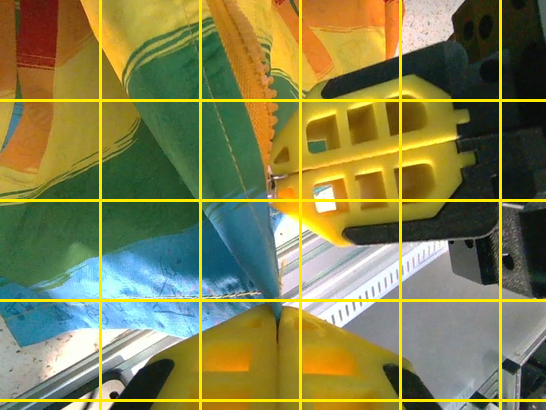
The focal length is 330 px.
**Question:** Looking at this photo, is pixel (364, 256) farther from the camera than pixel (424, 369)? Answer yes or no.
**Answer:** no

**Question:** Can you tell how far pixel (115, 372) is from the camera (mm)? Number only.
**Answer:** 273

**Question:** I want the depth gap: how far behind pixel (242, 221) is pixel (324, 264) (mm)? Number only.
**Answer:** 262

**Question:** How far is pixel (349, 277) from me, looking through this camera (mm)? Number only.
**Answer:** 384

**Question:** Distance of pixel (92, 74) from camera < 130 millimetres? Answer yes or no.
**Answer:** no

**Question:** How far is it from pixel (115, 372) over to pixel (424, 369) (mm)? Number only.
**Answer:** 467

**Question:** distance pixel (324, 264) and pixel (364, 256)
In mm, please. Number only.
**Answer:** 57

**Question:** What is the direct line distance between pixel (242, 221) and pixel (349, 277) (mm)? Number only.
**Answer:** 313

